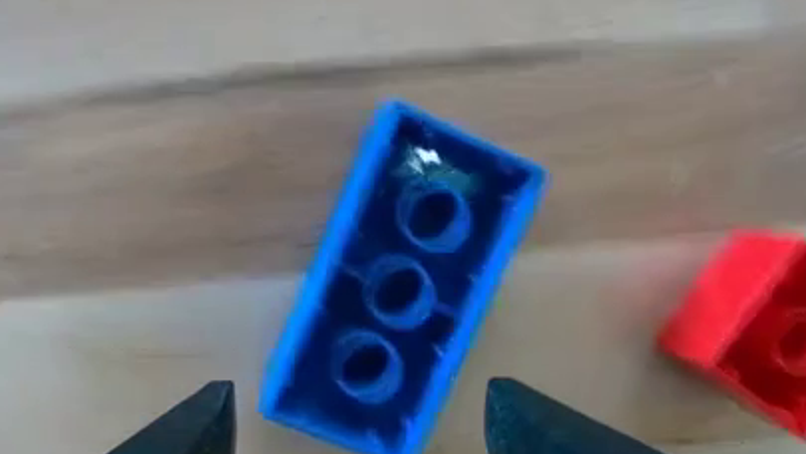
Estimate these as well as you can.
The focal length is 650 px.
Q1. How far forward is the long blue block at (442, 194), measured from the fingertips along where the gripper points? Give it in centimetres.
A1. That'd be 2.7 centimeters.

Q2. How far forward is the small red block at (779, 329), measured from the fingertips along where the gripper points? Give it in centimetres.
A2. That'd be 2.5 centimeters.

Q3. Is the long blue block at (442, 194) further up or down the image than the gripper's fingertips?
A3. In the image, the long blue block at (442, 194) appears further up.

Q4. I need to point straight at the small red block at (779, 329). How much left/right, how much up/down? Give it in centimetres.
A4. 8.6 centimeters to the right and 0.3 centimeters up, then it's aligned.

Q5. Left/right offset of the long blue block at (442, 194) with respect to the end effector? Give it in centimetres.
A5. Roughly 1.5 centimeters to the right for the long blue block at (442, 194).

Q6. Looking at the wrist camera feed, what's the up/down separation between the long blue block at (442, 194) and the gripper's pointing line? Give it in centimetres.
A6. 3.0 centimeters up.

